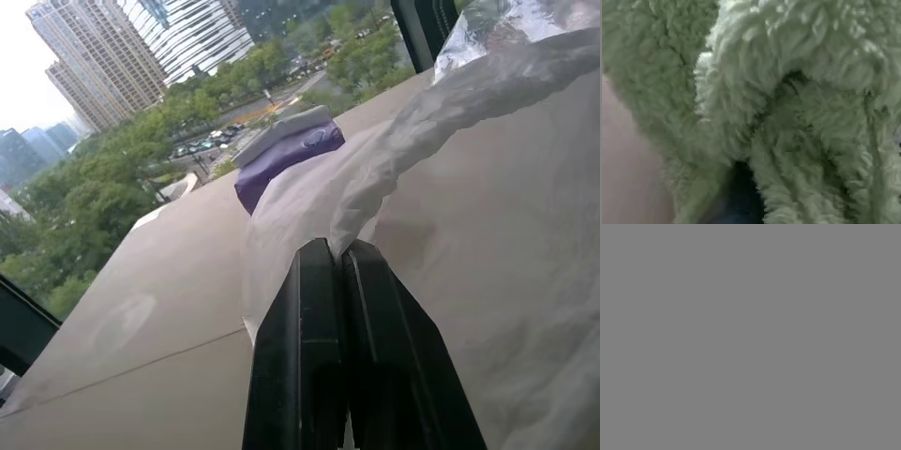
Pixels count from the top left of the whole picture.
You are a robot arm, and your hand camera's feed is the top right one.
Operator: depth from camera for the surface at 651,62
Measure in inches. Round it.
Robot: 3 inches
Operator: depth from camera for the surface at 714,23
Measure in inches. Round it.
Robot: 3 inches
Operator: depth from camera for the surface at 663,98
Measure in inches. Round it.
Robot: 3 inches
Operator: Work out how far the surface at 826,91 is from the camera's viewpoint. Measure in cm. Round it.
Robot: 6 centimeters
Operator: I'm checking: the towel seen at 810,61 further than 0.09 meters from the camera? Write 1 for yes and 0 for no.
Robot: 0
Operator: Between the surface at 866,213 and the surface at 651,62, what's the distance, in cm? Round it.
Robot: 6 centimeters
